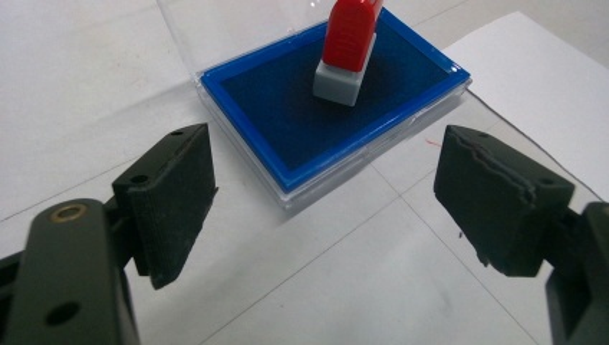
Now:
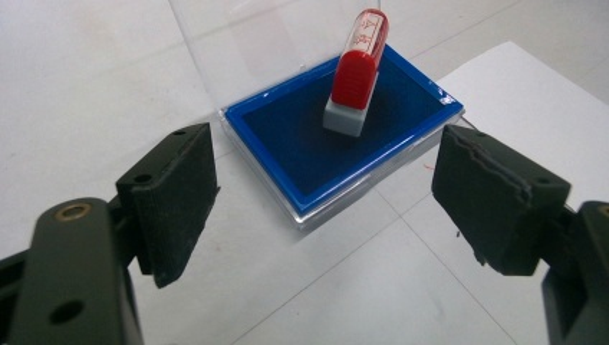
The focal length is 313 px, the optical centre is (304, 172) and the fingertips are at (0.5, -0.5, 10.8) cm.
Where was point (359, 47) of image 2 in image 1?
out of view
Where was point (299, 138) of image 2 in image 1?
[285, 107]
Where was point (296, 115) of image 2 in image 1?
[282, 82]
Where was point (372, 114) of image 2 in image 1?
[369, 82]
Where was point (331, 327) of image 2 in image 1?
[320, 321]
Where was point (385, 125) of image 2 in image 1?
[383, 95]
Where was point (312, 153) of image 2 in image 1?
[300, 123]
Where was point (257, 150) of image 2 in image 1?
[237, 119]
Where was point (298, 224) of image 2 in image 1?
[283, 204]
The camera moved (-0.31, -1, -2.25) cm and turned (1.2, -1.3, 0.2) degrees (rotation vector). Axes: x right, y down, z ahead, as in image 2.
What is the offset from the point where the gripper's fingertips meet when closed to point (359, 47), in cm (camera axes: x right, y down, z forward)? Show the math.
In image 1: out of view, so can't triangulate
Depth by eye ~ 14.6 cm
Right of the camera = (x - centre x) * depth / focal length = (359 - 304) * 14.6 / 313 = 2.6 cm
Down from the camera = (y - centre y) * depth / focal length = (47 - 172) * 14.6 / 313 = -5.8 cm
From the fingertips = (right, down, depth) - fingertips = (2.6, -5.8, 14.6) - (0.5, -0.5, 10.8) = (2.1, -5.3, 3.8) cm
Would the fingertips close on that exact spot? no
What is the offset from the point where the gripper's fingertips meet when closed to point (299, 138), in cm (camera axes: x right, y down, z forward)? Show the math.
In image 1: (285, 107)
Lens distortion: small
Corrected for the turn = (285, 107) rotated by (-1.2, 1.3, -0.2) degrees = (292, 114)
Disparity in y = 114 - 138 = -24 px
Pixels from centre = 114 - 172 = -58 px
Depth = (focal length * move down - pixels from centre * move ahead) / disparity = (313 * (-1) - (-58) * (-2.25)) / (-24) = (-313 - 130.5) / (-24) = -443.5 / (-24) = 18.5 cm
Right of the camera = (x - centre x) * depth / focal length = (299 - 304) * 18.5 / 313 = -0.3 cm
Down from the camera = (y - centre y) * depth / focal length = (138 - 172) * 18.5 / 313 = -2.0 cm
From the fingertips = (right, down, depth) - fingertips = (-0.3, -2.0, 18.5) - (0.5, -0.5, 10.8) = (-0.8, -1.5, 7.7) cm
Would the fingertips close on that exact spot? no
